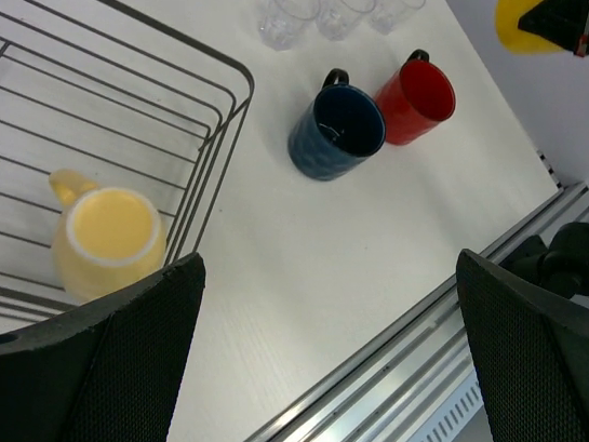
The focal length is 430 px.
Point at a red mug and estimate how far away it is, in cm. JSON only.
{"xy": [427, 89], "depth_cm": 57.1}
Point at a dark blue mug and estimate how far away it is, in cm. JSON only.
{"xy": [338, 132], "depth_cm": 53.0}
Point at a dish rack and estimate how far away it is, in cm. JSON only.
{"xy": [93, 89], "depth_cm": 42.2}
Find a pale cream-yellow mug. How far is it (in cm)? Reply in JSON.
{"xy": [107, 245], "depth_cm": 27.3}
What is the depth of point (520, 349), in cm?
9.7
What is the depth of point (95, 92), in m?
0.42
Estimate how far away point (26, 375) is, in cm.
6.4
